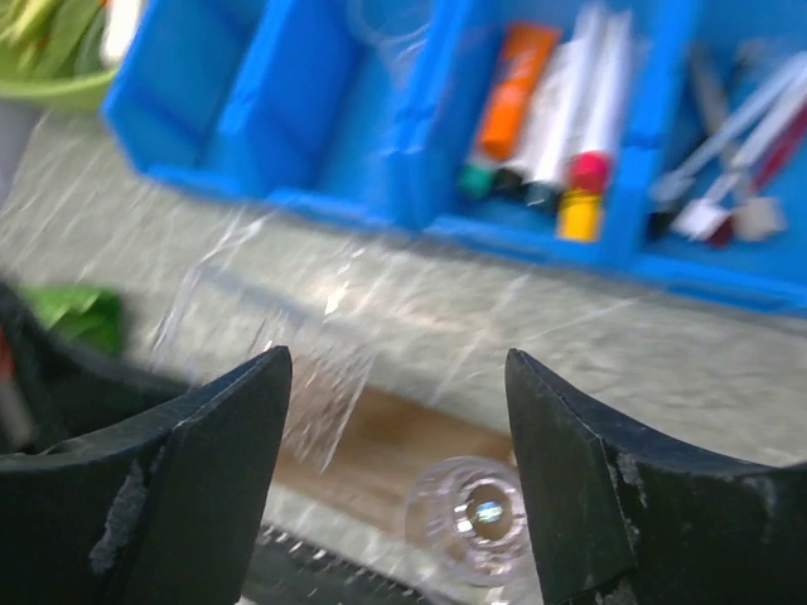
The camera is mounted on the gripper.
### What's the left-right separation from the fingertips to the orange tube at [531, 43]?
107 mm right

